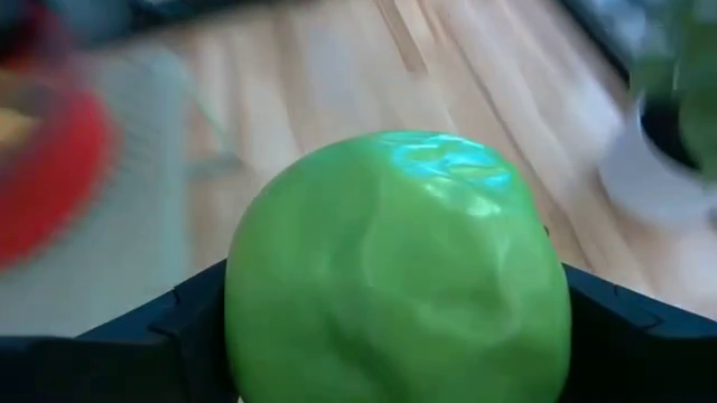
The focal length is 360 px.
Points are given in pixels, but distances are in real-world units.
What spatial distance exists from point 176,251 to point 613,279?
0.328 meters

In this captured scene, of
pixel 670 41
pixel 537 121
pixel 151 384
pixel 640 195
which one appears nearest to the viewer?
pixel 151 384

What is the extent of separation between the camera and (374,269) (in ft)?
0.188

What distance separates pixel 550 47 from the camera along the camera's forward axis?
42.2 cm

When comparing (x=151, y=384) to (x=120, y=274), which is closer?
(x=151, y=384)

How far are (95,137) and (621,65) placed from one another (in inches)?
18.90

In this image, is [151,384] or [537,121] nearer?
[151,384]

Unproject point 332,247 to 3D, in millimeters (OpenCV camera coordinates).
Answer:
(-4, 8, 61)

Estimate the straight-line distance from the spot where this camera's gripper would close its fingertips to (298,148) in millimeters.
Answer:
310

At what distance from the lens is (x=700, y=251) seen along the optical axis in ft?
0.978

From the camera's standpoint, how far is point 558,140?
0.363 meters

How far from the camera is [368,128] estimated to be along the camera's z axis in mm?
401

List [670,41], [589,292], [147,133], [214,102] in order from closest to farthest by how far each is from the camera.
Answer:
[589,292] < [670,41] < [147,133] < [214,102]

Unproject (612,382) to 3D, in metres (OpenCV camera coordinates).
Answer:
(0.048, 0.034, 0.067)

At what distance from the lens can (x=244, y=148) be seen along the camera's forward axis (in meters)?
0.410

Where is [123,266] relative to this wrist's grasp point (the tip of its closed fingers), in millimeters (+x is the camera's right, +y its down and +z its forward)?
(-142, 20, 96)

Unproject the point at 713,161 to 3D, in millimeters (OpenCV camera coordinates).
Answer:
(175, -18, 177)

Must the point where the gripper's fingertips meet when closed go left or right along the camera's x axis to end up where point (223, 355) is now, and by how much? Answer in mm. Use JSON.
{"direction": "left", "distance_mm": 38}

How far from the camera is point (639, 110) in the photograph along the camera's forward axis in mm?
271

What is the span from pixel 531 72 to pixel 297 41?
0.293 m

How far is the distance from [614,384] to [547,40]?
46.0 centimetres

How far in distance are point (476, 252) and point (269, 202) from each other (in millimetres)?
40

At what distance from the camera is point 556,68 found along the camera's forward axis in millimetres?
406

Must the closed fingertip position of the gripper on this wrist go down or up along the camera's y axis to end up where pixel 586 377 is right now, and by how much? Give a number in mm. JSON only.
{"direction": "down", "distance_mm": 18}

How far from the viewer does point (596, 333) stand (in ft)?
0.231

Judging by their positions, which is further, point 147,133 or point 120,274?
point 147,133
